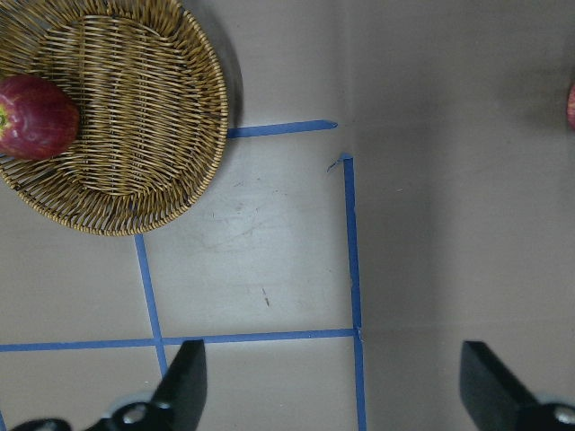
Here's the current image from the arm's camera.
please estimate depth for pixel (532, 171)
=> About 42.4 centimetres from the camera.
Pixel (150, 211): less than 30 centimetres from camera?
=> No
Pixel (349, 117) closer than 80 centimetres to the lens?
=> Yes
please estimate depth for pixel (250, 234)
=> The depth is 46.1 centimetres.
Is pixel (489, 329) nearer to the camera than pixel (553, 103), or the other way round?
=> That would be pixel (553, 103).
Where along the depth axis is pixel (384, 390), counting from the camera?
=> Close to 50.4 centimetres.
